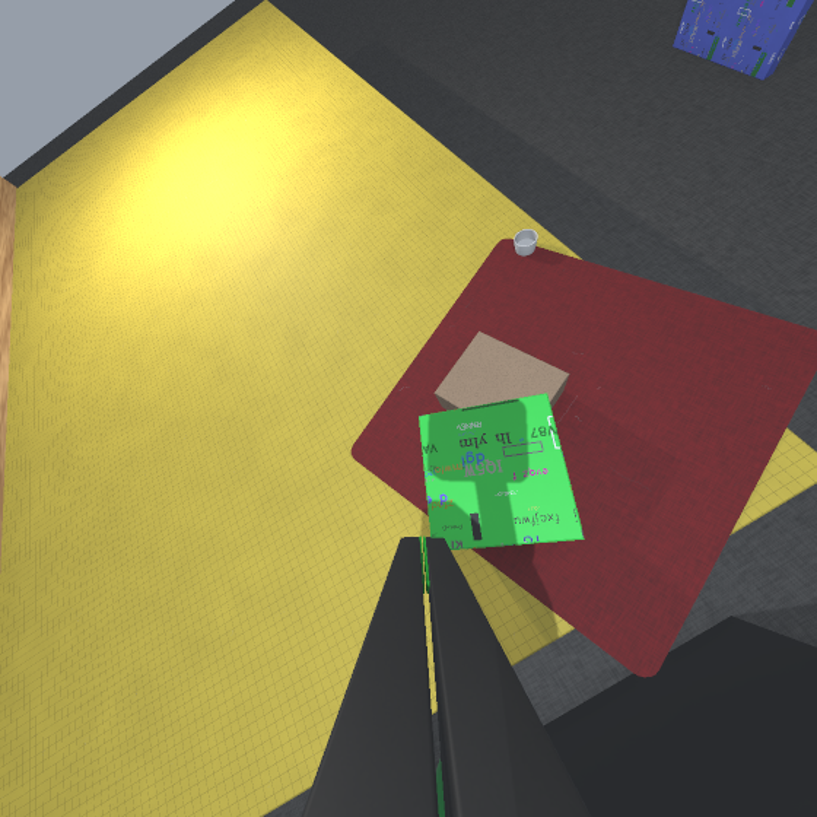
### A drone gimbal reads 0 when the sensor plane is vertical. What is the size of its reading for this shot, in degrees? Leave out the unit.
64

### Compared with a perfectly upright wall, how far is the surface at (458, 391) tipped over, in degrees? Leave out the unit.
90

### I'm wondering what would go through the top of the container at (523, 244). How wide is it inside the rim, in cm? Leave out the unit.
3.0

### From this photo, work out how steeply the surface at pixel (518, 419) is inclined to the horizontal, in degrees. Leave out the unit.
0

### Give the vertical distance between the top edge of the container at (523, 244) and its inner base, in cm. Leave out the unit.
1.5

